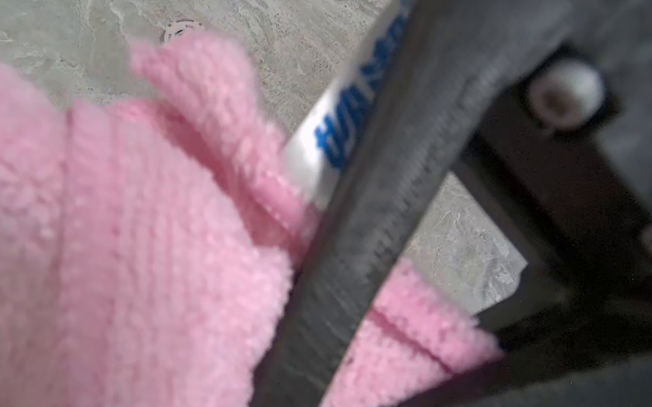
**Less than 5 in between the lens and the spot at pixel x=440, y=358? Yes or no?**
Yes.

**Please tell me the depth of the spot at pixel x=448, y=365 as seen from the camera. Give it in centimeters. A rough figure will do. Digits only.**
7

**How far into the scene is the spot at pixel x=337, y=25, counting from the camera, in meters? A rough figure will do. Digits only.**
0.43

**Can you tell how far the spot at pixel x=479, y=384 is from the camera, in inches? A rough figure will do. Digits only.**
3

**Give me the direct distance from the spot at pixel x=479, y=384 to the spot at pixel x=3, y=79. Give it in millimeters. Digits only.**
76

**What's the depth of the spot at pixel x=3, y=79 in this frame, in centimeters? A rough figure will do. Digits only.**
6

